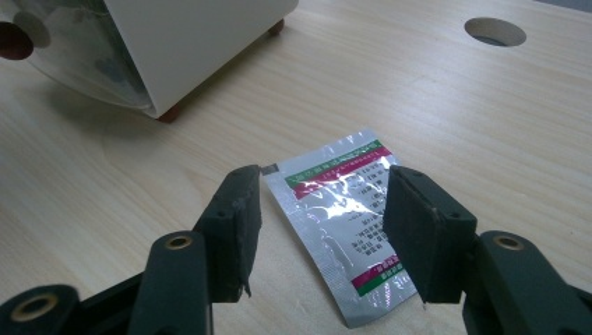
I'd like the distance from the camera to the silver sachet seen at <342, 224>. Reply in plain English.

The distance between the lens and the silver sachet seen at <342, 224> is 13.7 centimeters.

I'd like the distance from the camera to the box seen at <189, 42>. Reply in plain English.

The distance between the lens and the box seen at <189, 42> is 16.4 centimeters.

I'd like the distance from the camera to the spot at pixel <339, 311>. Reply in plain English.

The distance between the lens and the spot at pixel <339, 311> is 12.4 centimeters.

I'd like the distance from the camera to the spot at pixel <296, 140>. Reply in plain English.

The distance between the lens and the spot at pixel <296, 140> is 18.1 centimeters.

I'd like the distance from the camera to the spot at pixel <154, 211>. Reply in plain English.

The distance between the lens and the spot at pixel <154, 211> is 15.3 centimeters.

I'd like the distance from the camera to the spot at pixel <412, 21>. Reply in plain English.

The distance between the lens and the spot at pixel <412, 21> is 26.7 centimeters.

